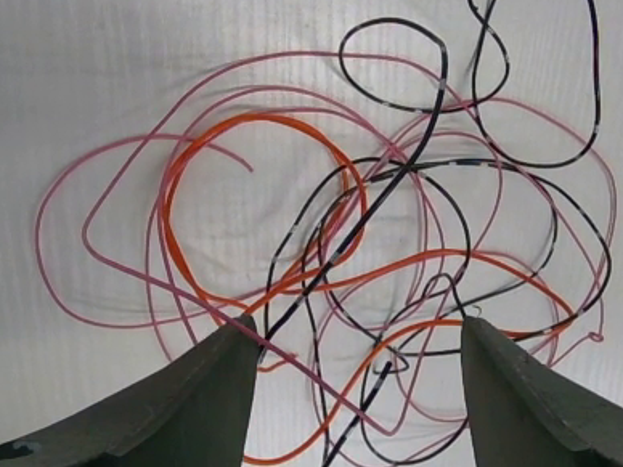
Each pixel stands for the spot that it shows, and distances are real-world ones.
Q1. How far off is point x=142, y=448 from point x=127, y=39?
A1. 16.2cm

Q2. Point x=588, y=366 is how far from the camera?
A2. 31.4cm

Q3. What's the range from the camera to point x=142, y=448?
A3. 7.7cm

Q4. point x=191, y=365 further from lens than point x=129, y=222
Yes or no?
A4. no

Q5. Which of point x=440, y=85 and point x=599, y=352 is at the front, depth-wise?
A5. point x=440, y=85

